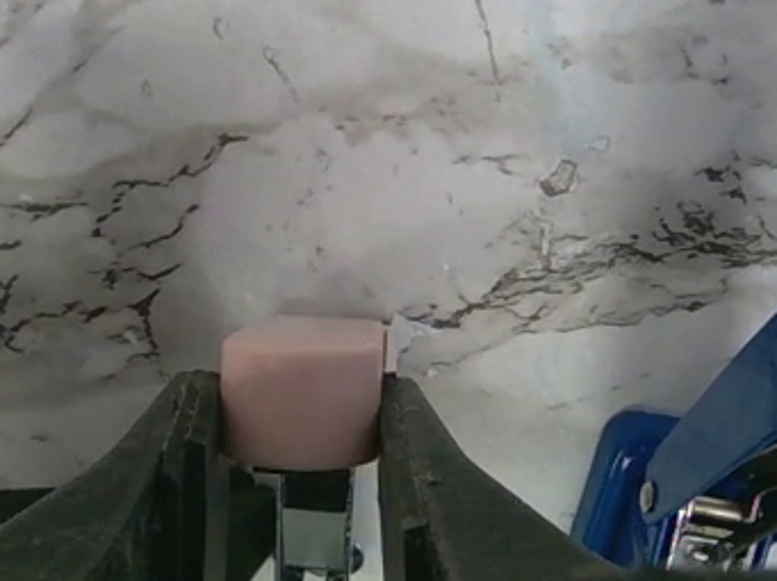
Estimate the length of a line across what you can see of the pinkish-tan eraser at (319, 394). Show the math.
Real size ≈ 2.1 cm
Endpoints: (222, 394), (381, 394)
Size in pixels = 381 − 222 = 159 px
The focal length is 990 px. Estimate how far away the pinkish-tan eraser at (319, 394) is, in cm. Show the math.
Depth = focal length × real size ÷ size in pixels = 990 × 2.1 ÷ 159 = 13.1 cm
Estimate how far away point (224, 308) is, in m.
0.202
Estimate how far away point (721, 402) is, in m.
0.156
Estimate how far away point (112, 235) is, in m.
0.199
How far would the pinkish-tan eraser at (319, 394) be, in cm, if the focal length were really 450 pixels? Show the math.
Depth = focal length × real size ÷ size in pixels = 450 × 2.1 ÷ 159 = 5.9 cm
